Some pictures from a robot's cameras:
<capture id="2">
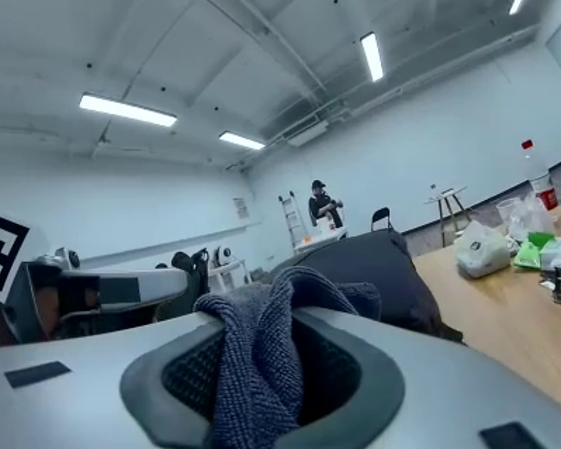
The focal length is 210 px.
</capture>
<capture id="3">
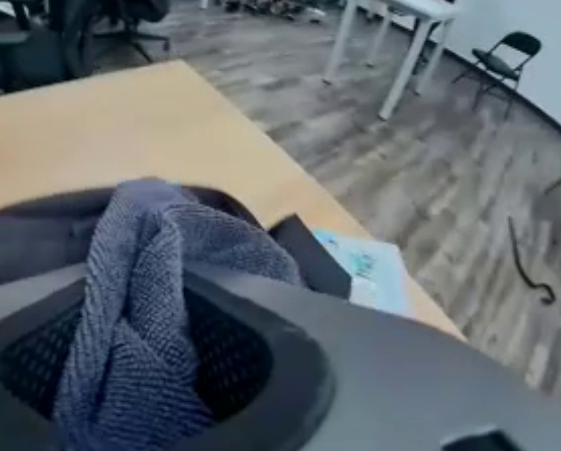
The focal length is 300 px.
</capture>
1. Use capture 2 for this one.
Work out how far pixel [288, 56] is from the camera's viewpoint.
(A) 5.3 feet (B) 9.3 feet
B
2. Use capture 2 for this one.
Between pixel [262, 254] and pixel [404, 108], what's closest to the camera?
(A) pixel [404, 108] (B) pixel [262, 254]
A
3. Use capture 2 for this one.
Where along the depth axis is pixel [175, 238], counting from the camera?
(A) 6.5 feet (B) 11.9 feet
B
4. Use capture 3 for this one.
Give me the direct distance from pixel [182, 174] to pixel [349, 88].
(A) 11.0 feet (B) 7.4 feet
B
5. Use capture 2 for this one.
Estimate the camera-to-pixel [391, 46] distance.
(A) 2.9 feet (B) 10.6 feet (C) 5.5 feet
B
